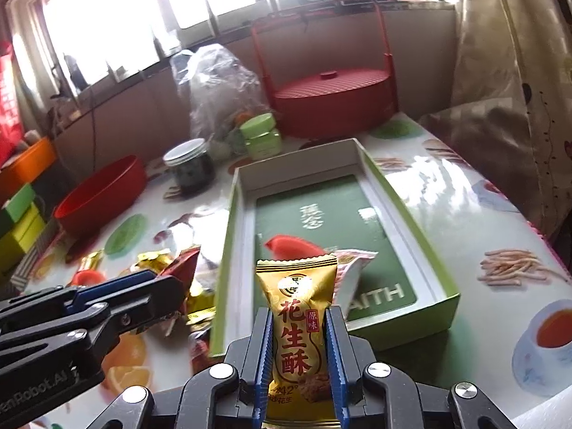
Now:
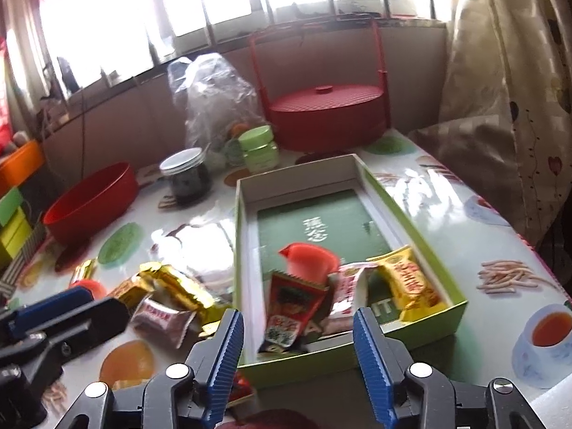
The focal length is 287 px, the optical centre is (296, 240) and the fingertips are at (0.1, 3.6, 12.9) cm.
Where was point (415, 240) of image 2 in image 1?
[411, 228]
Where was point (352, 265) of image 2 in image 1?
[348, 251]
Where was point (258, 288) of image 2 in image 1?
[249, 277]
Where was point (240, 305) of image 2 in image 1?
[226, 293]
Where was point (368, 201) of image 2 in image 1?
[368, 187]
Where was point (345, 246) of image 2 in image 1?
[341, 234]
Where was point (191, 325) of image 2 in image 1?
[181, 314]
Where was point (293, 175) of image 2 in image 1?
[291, 161]
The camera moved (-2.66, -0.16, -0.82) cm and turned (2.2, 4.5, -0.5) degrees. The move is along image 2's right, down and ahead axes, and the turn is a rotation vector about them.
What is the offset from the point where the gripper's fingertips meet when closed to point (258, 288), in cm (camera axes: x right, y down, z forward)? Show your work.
In image 1: (249, 277)
Lens distortion: small
Without the rotation = (249, 277) rotated by (-2.2, -4.5, 0.5) degrees = (225, 288)
Shift in x = 225 − 258 = -33 px
Pixels from centre = 225 − 296 = -71 px
Depth = (focal length × move right − pixels from centre × move ahead) / shift = (287 × (-2.66) − (-71) × (-0.82)) / (-33) = (-763.42 − 58.22) / (-33) = -821.64 / (-33) = 24.9 cm
Right of the camera = (x − centre x) × depth / focal length = (258 − 296) × 24.9 / 287 = -3.3 cm
Down from the camera = (y − centre y) × depth / focal length = (288 − 240) × 24.9 / 287 = 4.2 cm
Offset = (right, down, depth) − fingertips = (-3.3, 4.2, 24.9) − (0.1, 3.6, 12.9) = (-3.4, 0.6, 12.0) cm
Would closing now pinch that exact spot? no
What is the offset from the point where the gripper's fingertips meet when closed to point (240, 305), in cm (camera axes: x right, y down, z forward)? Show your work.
In image 1: (226, 293)
Lens distortion: small
Without the rotation = (226, 293) rotated by (-2.2, -4.5, 0.5) degrees = (200, 305)
Shift in x = 200 − 240 = -40 px
Pixels from centre = 200 − 296 = -96 px
Depth = (focal length × move right − pixels from centre × move ahead) / shift = (287 × (-2.66) − (-96) × (-0.82)) / (-40) = (-763.42 − 78.72) / (-40) = -842.14 / (-40) = 21.1 cm
Right of the camera = (x − centre x) × depth / focal length = (240 − 296) × 21.1 / 287 = -4.1 cm
Down from the camera = (y − centre y) × depth / focal length = (305 − 240) × 21.1 / 287 = 4.8 cm
Offset = (right, down, depth) − fingertips = (-4.1, 4.8, 21.1) − (0.1, 3.6, 12.9) = (-4.2, 1.2, 8.2) cm
Would closing now pinch that exact spot? no
